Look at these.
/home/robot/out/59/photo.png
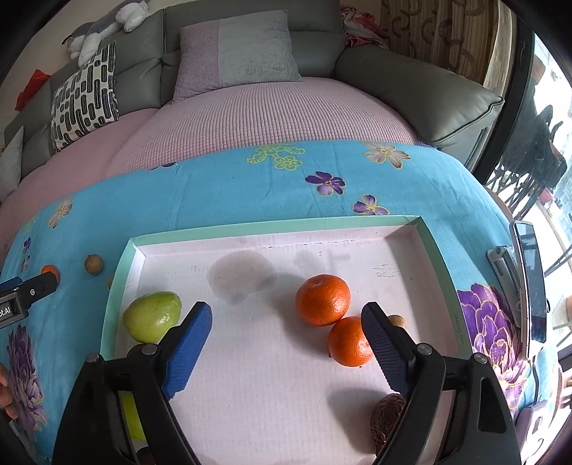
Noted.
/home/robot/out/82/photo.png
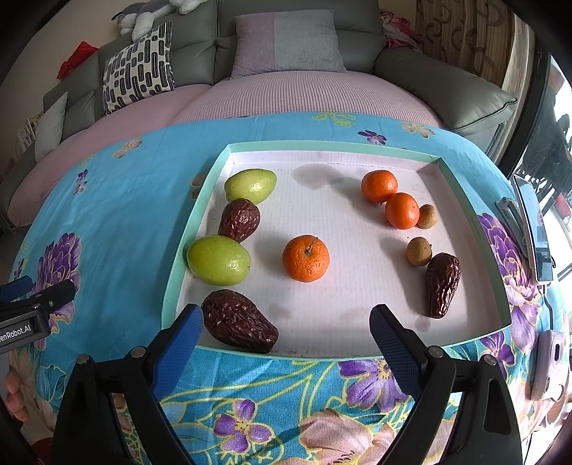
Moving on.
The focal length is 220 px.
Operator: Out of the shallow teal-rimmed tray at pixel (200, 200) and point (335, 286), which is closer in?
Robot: point (335, 286)
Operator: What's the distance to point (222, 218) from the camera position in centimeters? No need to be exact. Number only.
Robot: 18
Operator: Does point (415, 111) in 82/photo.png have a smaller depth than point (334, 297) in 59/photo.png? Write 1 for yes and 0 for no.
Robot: 0
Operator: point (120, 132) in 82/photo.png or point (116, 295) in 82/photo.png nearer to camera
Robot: point (116, 295) in 82/photo.png
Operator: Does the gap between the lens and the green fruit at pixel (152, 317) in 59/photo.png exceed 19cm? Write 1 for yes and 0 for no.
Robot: 0
